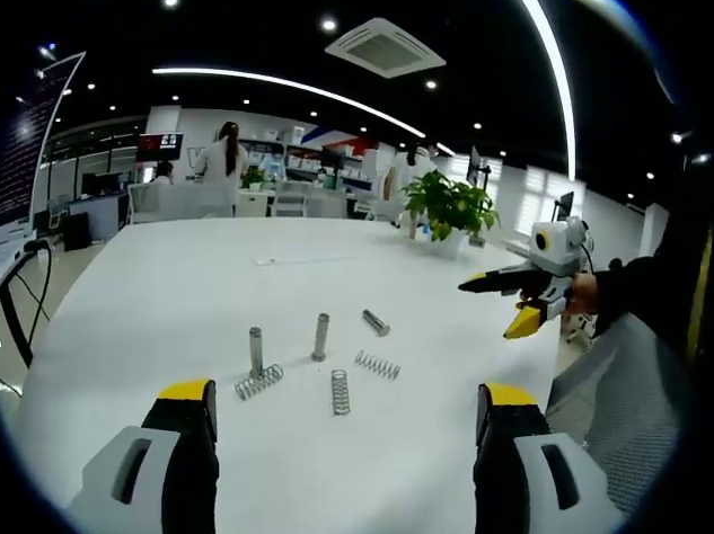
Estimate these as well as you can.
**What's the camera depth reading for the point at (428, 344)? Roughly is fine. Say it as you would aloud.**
thirty-three centimetres

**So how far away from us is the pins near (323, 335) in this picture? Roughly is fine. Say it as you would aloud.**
twenty-five centimetres

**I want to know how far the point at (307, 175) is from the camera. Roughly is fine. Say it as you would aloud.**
five hundred forty-two centimetres

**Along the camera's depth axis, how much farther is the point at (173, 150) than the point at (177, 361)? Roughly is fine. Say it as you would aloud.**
one hundred ninety-three centimetres

